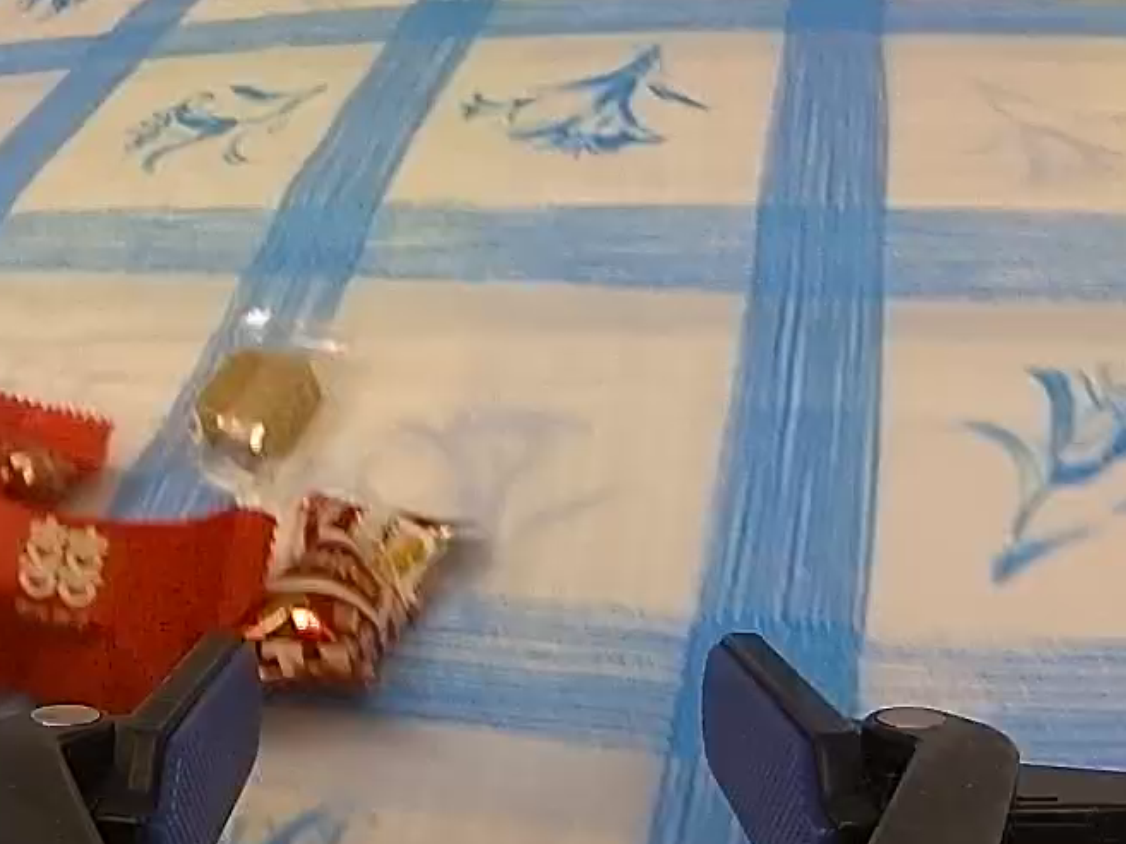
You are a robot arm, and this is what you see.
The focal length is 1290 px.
Estimate depth: the dark red patterned wrapper located at (343,594).
Approx. 0.21 m.
Before I do anything, I need to know how wide the dark red patterned wrapper located at (343,594) is.
Approx. 0.02 m.
Let me know the depth of the red snack packet located at (48,448).
Approx. 0.26 m.
